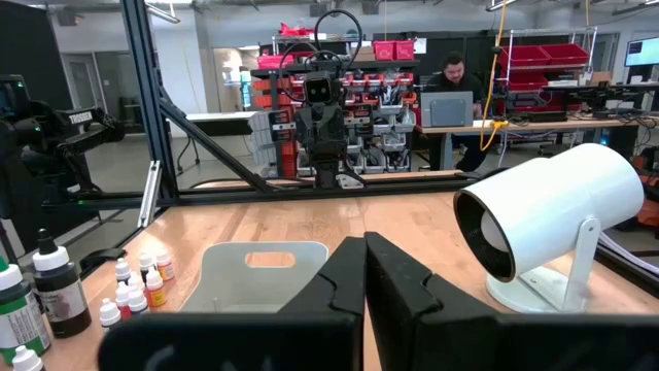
When the laptop is spotted before the white cap at pixel (110, 314) during a straight side-to-side glance across the photo, toward which side, right or left, is the glance moving?
Answer:
left
Centered and lined up on top of the bottle at pixel (58, 283), would the laptop extend past both ends of it?
Answer:
yes
A gripper starting at the camera moves straight at a fixed speed. Which of the laptop or the bottle at pixel (58, 283) takes less time to reach?
Answer:
the bottle
Would the laptop mostly fit inside a crop of the image's left half?
Answer:
no
Sweeping a ruler's edge top-to-bottom across the picture, which object does it meet first, the white cap at pixel (110, 314) or the laptop?
Answer:
the laptop
Which way should the white cap at pixel (110, 314) slide to get closer to the centre of the photo, left or right?
Answer:
right
